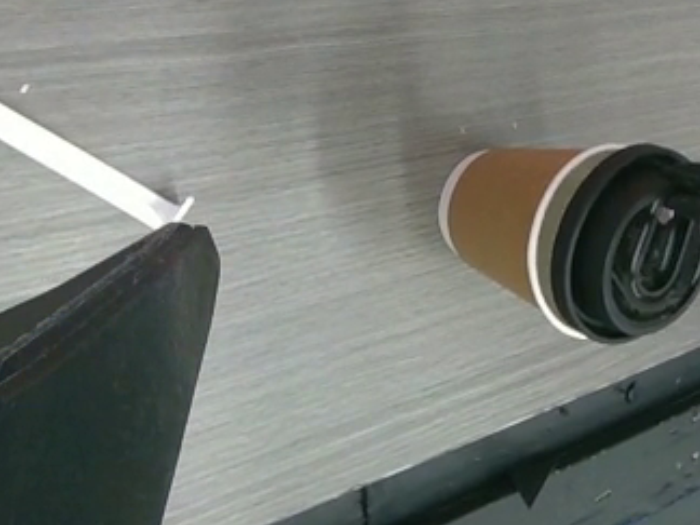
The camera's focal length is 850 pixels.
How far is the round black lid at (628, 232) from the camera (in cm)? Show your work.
Real size ≈ 7.8 cm
Opposite edges: (628, 147), (628, 338)
Size in the image = 338 − 147 = 191 px
Distance = focal length × real size ÷ size in the image = 850 × 7.8 ÷ 191 = 34.7 cm
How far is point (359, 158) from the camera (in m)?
0.41
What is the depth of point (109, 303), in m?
0.10
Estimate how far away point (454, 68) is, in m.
0.43
